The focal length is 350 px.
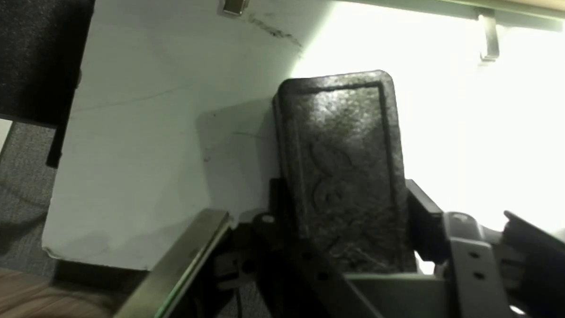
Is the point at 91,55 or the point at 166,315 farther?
the point at 91,55

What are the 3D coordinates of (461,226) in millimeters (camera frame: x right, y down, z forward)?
(62, 23, 119)

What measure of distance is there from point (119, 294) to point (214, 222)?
1.143 meters

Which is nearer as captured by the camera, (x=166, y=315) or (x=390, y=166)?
(x=166, y=315)

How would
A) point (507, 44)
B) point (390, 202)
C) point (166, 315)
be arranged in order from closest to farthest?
point (166, 315) → point (390, 202) → point (507, 44)

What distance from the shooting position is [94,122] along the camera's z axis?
6.94 inches

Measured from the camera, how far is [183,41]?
18.6cm

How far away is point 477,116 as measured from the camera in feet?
0.629

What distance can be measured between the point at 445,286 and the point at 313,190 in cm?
6.4

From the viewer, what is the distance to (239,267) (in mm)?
117

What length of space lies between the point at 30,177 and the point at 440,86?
4.326 feet

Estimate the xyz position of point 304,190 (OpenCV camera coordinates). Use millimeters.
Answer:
(9, 13, 144)

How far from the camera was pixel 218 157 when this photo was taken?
177 mm

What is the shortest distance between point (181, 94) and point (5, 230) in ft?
4.135

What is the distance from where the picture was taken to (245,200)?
6.86 inches

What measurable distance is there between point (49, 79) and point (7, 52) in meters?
0.036

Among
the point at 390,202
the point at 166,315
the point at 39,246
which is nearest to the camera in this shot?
the point at 166,315

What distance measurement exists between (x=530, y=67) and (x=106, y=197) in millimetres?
240

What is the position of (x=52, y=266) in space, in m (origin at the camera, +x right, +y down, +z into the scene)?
(-0.724, 0.338, 1.093)

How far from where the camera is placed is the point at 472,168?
18.6 centimetres

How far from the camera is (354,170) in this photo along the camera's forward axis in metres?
0.147

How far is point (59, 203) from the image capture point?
16.8 cm
